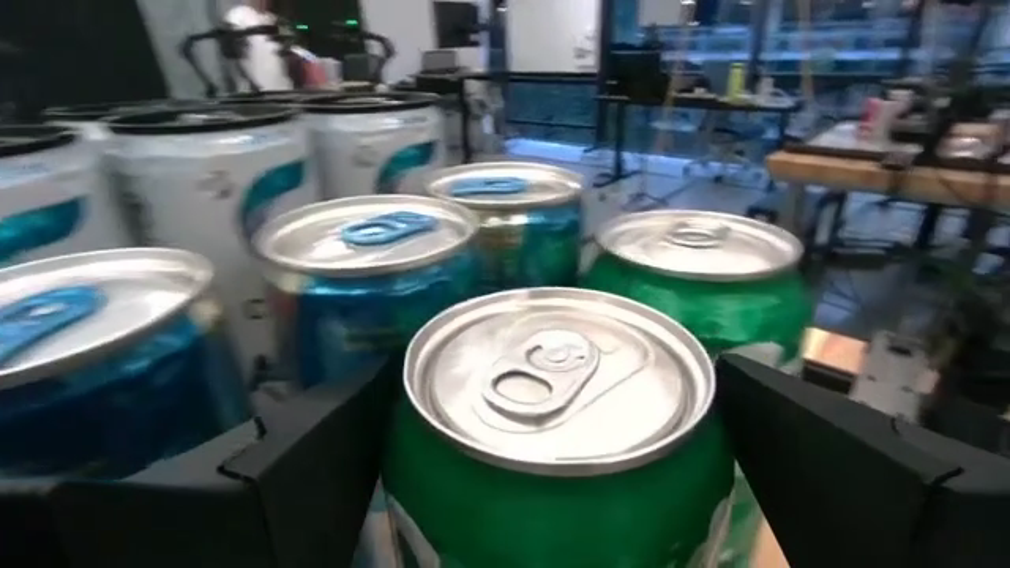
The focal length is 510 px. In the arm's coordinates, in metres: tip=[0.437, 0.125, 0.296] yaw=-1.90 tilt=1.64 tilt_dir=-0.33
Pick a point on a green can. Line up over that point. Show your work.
Green can: pixel (559, 470)
Spot straight below the gripper: (557, 377)
Gap right in the image ≈ -0.002 m
Gap up in the image ≈ -0.030 m
Image right, in the arm's axes = (cos(yaw), sin(yaw)) = (cos(-1.90), sin(-1.90)) = (-0.323, -0.946)
Image up, in the arm's axes = (-sin(yaw), cos(yaw)) = (0.946, -0.323)
Move = gap right × image right + gap up × image up = -0.002 × (-0.323, -0.946) + (-0.030) × (0.946, -0.323) = (-0.028, 0.012) m
Goal = tip + move = (0.437, 0.125) + (-0.028, 0.012) = (0.409, 0.137) m
Distance to move = √((-0.028)² + 0.012²) = 0.030 m
Lined up before the move (within 0.02 m)? 0.030 ≥ 0.02, so no
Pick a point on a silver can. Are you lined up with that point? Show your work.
Silver can: pixel (209, 163)
Spot straight below the gripper: (557, 377)
Gap right in the image ≈ -0.091 m
Gap up in the image ≈ 0.042 m
Image right, in the arm's axes = (cos(yaw), sin(yaw)) = (cos(-1.90), sin(-1.90)) = (-0.323, -0.946)
Image up, in the arm's axes = (-sin(yaw), cos(yaw)) = (0.946, -0.323)
Move = gap right × image right + gap up × image up = -0.091 × (-0.323, -0.946) + 0.042 × (0.946, -0.323) = (0.069, 0.073) m
Goal = tip + move = (0.437, 0.125) + (0.069, 0.073) = (0.506, 0.198) m
Distance to move = √(0.069² + 0.073²) = 0.100 m
Lined up (within 0.02 m)? 0.100 ≥ 0.02, so no
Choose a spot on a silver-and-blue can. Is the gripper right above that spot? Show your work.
Silver-and-blue can: pixel (370, 257)
Spot straight below the gripper: (557, 377)
Gap right in the image ≈ -0.042 m
Gap up in the image ≈ 0.013 m
Image right, in the arm's axes = (cos(yaw), sin(yaw)) = (cos(-1.90), sin(-1.90)) = (-0.323, -0.946)
Image up, in the arm's axes = (-sin(yaw), cos(yaw)) = (0.946, -0.323)
Move = gap right × image right + gap up × image up = -0.042 × (-0.323, -0.946) + 0.013 × (0.946, -0.323) = (0.026, 0.036) m
Goal = tip + move = (0.437, 0.125) + (0.026, 0.036) = (0.463, 0.161) m
Distance to move = √(0.026² + 0.036²) = 0.044 m
Lined up (within 0.02 m)? 0.044 ≥ 0.02, so no
